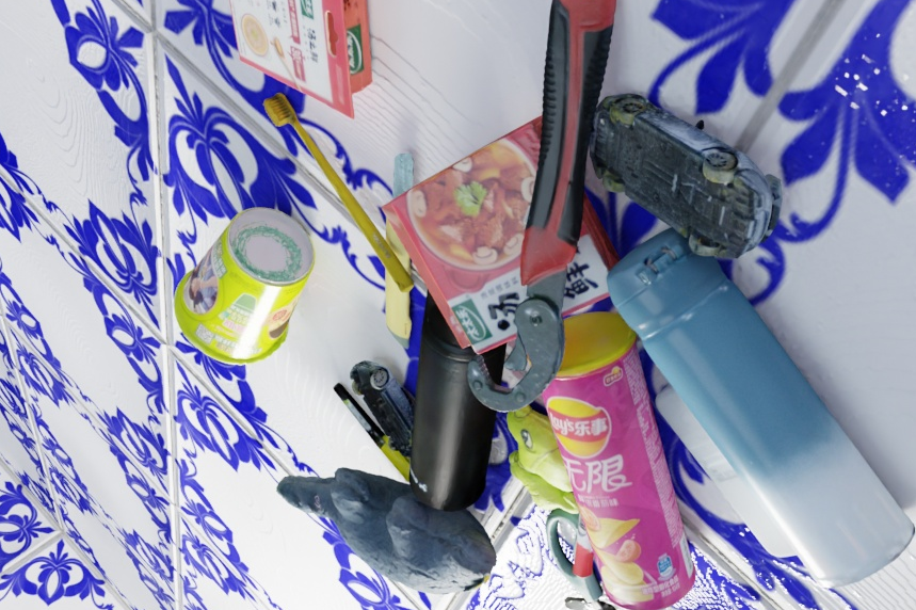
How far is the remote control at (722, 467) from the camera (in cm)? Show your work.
Edges: (659, 392), (789, 557)
Physical size across the line of sight ≈ 13.3 cm
Size in pixels = sqrt((789 - 659)^2 + (557 - 392)^2) = 210 px
Focal length ≈ 980 px
Depth = focal length * physical size / size in pixels = 980 * 13.3 / 210 = 62.1 cm
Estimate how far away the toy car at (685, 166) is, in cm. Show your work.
Edges: (595, 109), (767, 237)
Physical size across the line of sight ≈ 11.4 cm
Size in pixels = sqrt((767 - 595)^2 + (237 - 109)^2) = 214 px
Depth = focal length * physical size / size in pixels = 980 * 11.4 / 214 = 52.2 cm
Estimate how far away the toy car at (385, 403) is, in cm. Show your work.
Edges: (352, 367), (410, 453)
Physical size across the line of sight ≈ 9.5 cm
Size in pixels = sqrt((410 - 352)^2 + (453 - 367)^2) = 104 px
Depth = focal length * physical size / size in pixels = 980 * 9.5 / 104 = 89.5 cm
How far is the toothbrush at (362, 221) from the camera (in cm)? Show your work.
Edges: (271, 97), (408, 291)
Physical size across the line of sight ≈ 18.5 cm
Size in pixels = sqrt((408 - 271)^2 + (291 - 97)^2) = 237 px
Depth = focal length * physical size / size in pixels = 980 * 18.5 / 237 = 76.5 cm
